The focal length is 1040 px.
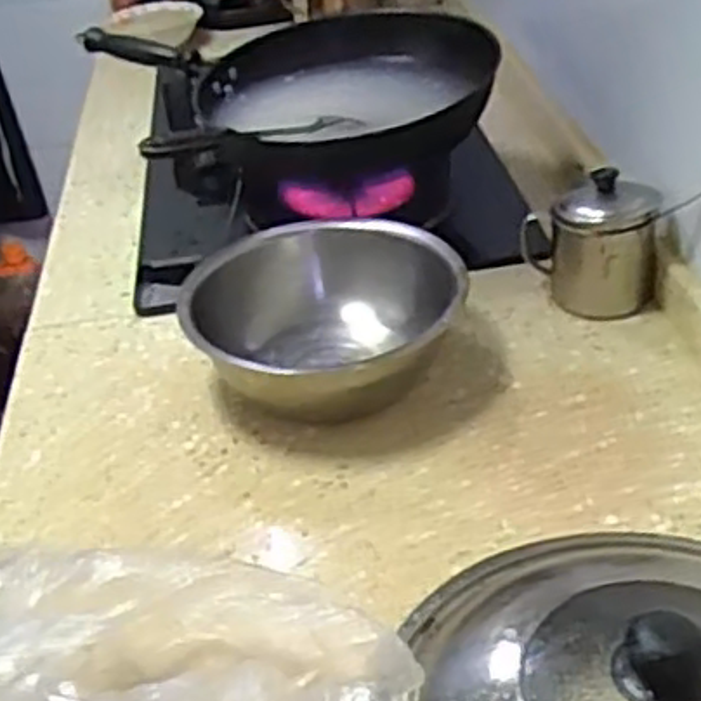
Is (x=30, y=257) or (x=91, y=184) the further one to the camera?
(x=30, y=257)

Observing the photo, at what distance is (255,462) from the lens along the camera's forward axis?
83.9 cm

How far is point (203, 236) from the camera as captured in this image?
1187 mm

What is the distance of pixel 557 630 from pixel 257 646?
0.636 ft

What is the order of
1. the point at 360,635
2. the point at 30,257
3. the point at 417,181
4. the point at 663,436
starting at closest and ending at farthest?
the point at 360,635
the point at 663,436
the point at 417,181
the point at 30,257

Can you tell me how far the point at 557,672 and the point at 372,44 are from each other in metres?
0.79

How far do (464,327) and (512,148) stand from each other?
41.8 centimetres

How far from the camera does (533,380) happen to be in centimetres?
90.4

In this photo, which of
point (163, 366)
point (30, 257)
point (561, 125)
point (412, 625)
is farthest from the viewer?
point (30, 257)

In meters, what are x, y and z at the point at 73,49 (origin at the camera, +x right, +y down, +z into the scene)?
(-0.534, -0.580, 1.977)

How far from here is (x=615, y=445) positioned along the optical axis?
0.82m

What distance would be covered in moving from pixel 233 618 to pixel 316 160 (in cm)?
50.9

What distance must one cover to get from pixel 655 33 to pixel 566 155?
1.199 feet

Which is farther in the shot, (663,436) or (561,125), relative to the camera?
(561,125)

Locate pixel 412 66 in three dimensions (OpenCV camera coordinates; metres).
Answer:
(0.069, -0.320, 1.166)

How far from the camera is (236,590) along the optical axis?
1.960 feet

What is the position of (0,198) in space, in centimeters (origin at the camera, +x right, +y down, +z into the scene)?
(-70.8, -30.7, 208.3)

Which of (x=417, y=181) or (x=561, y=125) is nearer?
(x=417, y=181)

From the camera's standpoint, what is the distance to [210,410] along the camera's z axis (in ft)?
2.94

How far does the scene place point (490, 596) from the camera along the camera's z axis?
2.236ft

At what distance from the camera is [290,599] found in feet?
1.94

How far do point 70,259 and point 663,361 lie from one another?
2.090ft

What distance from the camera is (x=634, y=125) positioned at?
1573 mm
